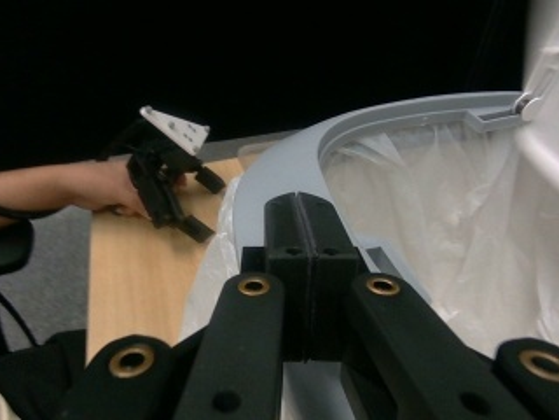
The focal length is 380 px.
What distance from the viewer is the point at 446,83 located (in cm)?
140.9

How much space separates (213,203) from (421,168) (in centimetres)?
33.0

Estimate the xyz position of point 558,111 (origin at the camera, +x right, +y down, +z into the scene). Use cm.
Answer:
(13.5, -4.8, 19.1)

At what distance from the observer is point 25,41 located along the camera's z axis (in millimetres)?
654

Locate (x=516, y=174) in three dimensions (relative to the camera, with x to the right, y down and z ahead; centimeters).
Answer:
(13.5, -2.0, 22.4)

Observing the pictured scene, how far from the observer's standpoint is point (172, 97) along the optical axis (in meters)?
0.849

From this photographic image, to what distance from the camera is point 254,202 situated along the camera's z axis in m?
0.140

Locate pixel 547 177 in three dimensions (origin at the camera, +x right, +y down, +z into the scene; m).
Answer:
(0.135, -0.016, 0.198)

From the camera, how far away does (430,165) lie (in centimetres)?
22.7

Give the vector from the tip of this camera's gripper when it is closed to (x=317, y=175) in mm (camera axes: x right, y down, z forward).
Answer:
(11, -19, 29)

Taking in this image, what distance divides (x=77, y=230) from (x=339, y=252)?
4.637 ft

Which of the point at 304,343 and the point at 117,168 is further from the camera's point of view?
the point at 117,168

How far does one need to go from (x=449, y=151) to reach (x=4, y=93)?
2.606 ft

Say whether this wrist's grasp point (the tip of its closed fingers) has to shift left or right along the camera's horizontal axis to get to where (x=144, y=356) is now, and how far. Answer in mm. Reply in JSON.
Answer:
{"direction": "left", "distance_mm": 24}

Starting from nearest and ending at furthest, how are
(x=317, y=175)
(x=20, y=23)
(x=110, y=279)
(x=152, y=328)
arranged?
(x=317, y=175), (x=152, y=328), (x=110, y=279), (x=20, y=23)

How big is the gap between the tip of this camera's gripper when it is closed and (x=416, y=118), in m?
0.127

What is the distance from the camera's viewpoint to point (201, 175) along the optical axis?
0.505 meters

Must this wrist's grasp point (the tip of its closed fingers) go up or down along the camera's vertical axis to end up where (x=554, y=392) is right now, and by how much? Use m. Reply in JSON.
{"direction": "down", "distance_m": 0.019}

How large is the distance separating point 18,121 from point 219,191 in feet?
1.642

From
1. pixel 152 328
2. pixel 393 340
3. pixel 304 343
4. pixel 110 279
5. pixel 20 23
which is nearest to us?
pixel 393 340

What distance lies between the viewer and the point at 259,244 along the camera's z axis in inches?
4.30

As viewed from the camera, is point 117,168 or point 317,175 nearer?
point 317,175

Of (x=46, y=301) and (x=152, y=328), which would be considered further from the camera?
(x=46, y=301)

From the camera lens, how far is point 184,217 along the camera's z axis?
1.423 ft

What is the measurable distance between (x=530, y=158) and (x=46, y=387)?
48.5 cm

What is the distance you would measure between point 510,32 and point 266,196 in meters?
1.595

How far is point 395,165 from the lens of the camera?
0.722ft
